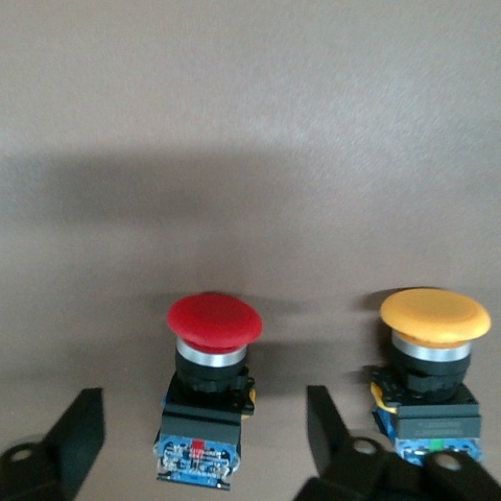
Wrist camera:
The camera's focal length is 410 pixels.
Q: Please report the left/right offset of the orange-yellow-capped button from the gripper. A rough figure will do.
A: 9cm to the right, roughly.
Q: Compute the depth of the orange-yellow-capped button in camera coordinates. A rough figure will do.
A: Estimated at 15cm.
